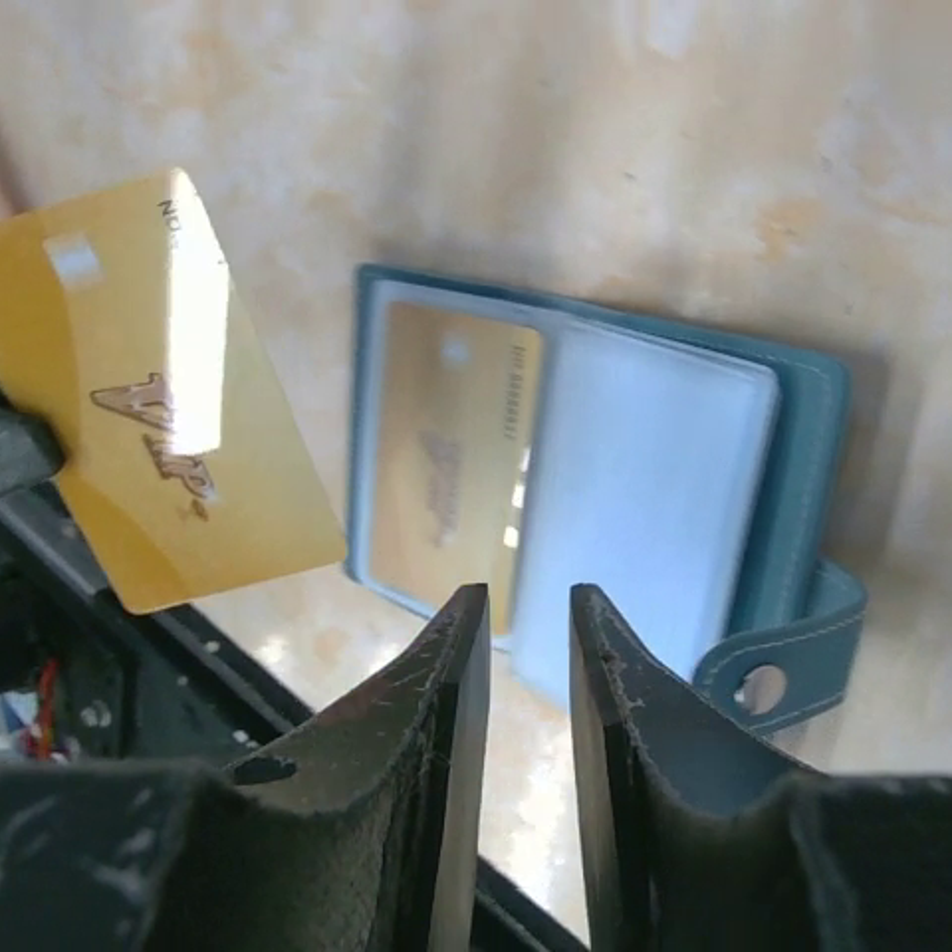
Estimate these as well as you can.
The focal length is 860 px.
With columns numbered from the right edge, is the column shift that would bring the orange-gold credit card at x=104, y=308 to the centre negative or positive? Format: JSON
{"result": "negative"}
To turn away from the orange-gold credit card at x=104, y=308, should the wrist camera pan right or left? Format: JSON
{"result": "right"}
